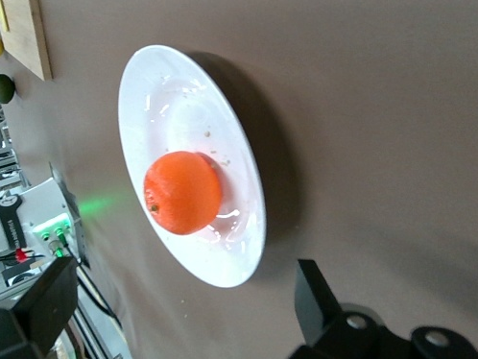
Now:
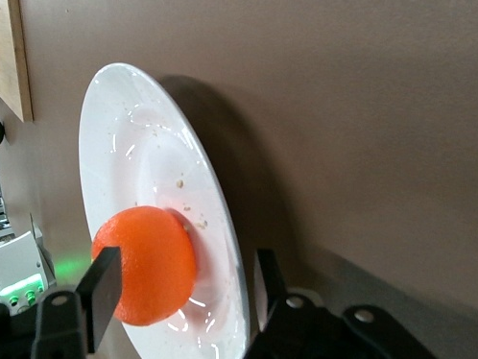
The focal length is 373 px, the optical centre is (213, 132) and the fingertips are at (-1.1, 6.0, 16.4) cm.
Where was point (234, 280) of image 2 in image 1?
[255, 200]
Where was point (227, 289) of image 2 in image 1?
[246, 207]
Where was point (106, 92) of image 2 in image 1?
[145, 66]
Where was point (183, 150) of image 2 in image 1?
[211, 108]
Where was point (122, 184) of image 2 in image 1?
[155, 135]
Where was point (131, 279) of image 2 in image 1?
[178, 202]
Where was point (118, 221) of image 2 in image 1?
[163, 162]
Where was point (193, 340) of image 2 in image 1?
[220, 243]
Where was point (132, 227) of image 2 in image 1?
[174, 166]
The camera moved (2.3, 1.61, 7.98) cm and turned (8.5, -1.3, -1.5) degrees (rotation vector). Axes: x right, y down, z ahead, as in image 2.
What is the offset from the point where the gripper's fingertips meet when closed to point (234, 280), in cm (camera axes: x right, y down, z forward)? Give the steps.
Match in image 1: (255, 200)
Lens distortion: small
With the camera's turn undone = (255, 200) rotated by (-8.5, 1.3, 1.5) degrees = (263, 261)
Parallax in x = 263 - 234 = 29 px
Pixels from centre = 263 - 213 = 50 px
Depth = (focal length * move right - pixels from centre * move ahead) / parallax = (373 * 2.3 - 50 * 7.98) / 29 = (857.9 - 399) / 29 = 458.9 / 29 = 15.8 cm
Right of the camera = (x - centre x) * depth / focal length = (234 - 213) * 15.8 / 373 = 0.9 cm
Down from the camera = (y - centre y) * depth / focal length = (280 - 132) * 15.8 / 373 = 6.3 cm
Offset = (right, down, depth) - fingertips = (0.9, 6.3, 15.8) - (-1.1, 6.0, 16.4) = (2.0, 0.3, -0.6) cm
Would the fingertips close on that exact spot? yes
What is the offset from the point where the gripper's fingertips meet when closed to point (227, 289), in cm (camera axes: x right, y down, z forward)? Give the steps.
Match in image 1: (246, 207)
Lens distortion: small
With the camera's turn undone = (246, 207) rotated by (-8.5, 1.3, 1.5) degrees = (253, 268)
Parallax in x = 253 - 227 = 26 px
Pixels from centre = 253 - 213 = 40 px
Depth = (focal length * move right - pixels from centre * move ahead) / parallax = (373 * 2.3 - 40 * 7.98) / 26 = (857.9 - 319.2) / 26 = 538.7 / 26 = 20.7 cm
Right of the camera = (x - centre x) * depth / focal length = (227 - 213) * 20.7 / 373 = 0.8 cm
Down from the camera = (y - centre y) * depth / focal length = (289 - 132) * 20.7 / 373 = 8.7 cm
Offset = (right, down, depth) - fingertips = (0.8, 8.7, 20.7) - (-1.1, 6.0, 16.4) = (1.9, 2.7, 4.3) cm
Would the fingertips close on that exact spot? no
